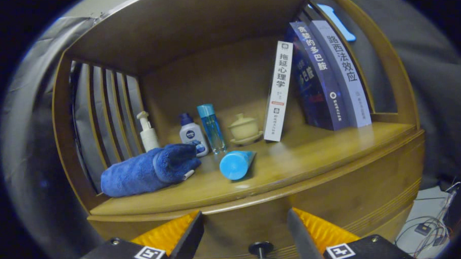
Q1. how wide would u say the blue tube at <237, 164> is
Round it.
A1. roughly 3 cm

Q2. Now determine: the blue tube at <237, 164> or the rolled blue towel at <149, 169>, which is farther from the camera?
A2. The rolled blue towel is deeper.

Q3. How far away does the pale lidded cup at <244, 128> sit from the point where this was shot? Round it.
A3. 38 cm, roughly.

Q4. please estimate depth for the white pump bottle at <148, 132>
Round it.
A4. Depth: 38 cm.

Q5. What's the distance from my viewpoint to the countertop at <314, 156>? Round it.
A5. The depth is 18 cm.

